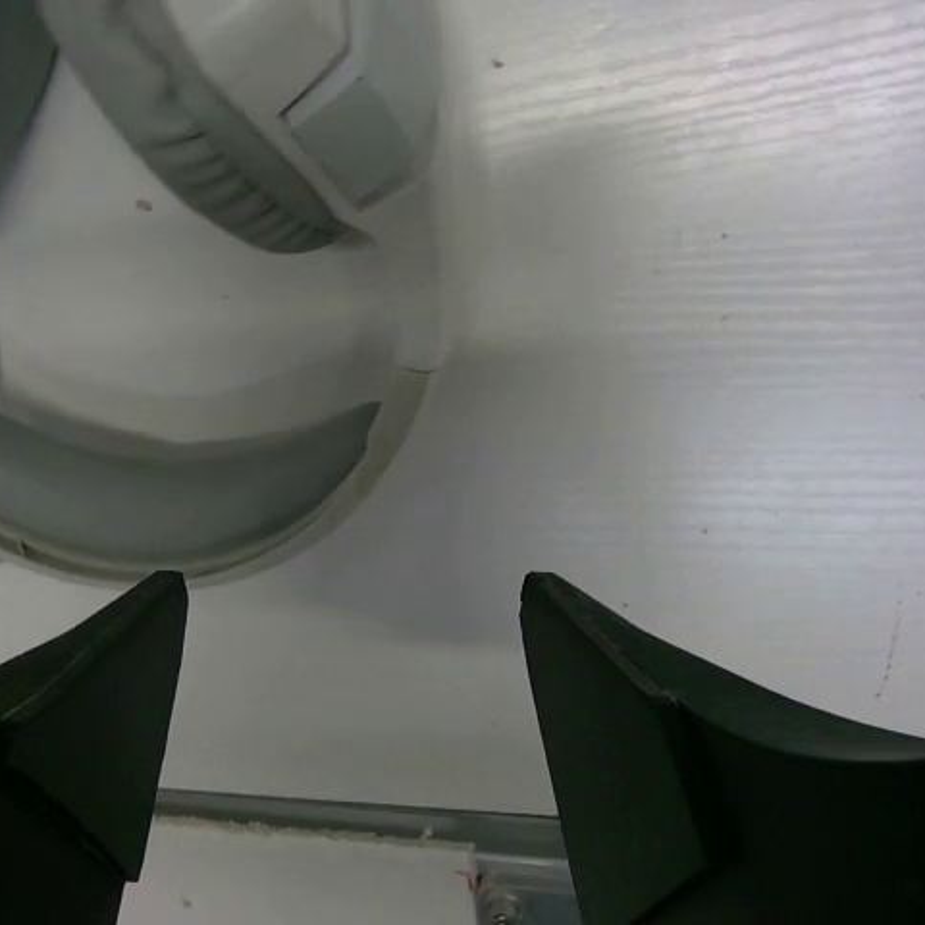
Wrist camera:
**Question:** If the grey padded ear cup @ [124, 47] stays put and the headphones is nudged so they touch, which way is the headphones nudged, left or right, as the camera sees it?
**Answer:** left

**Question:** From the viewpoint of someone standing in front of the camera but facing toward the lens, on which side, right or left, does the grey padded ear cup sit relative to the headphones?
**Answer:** right

